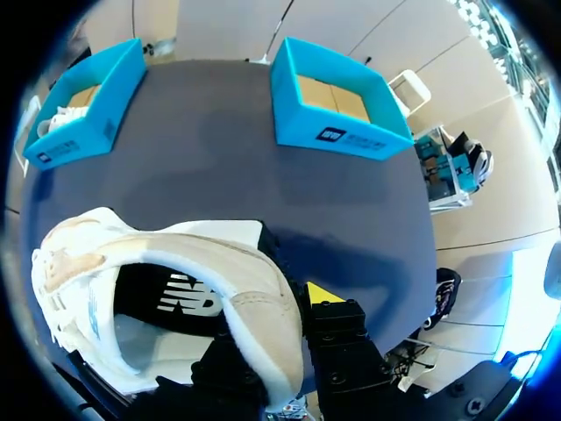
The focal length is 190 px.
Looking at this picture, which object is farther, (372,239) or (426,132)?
(426,132)

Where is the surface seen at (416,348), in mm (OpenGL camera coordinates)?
(1472, -1580, -1380)

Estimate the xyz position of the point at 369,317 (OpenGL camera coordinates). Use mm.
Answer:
(211, -280, -423)

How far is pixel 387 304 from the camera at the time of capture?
456 millimetres

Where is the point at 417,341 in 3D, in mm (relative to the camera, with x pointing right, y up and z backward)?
(1148, -1159, -1103)

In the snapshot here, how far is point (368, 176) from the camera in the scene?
0.50 meters

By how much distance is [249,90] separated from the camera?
403 millimetres

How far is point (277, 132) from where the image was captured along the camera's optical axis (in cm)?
39.4

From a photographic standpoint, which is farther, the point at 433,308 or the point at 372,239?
the point at 433,308

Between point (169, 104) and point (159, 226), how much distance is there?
0.30m

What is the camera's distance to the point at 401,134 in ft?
1.48

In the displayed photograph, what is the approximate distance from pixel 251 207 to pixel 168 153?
21.6cm

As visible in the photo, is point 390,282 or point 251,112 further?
point 390,282

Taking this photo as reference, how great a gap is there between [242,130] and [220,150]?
0.240 feet

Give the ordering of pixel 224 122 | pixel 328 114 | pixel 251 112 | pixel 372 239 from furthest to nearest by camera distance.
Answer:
pixel 372 239 > pixel 251 112 > pixel 224 122 > pixel 328 114

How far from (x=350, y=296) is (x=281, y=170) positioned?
1.121ft

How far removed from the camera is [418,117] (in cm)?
183.9

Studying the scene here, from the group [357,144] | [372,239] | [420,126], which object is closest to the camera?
[357,144]

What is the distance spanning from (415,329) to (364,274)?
1.383 ft

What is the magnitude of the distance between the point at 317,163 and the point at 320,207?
0.362ft

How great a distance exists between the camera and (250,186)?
363 mm

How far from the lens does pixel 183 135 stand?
322 millimetres

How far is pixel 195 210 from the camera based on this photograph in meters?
0.31
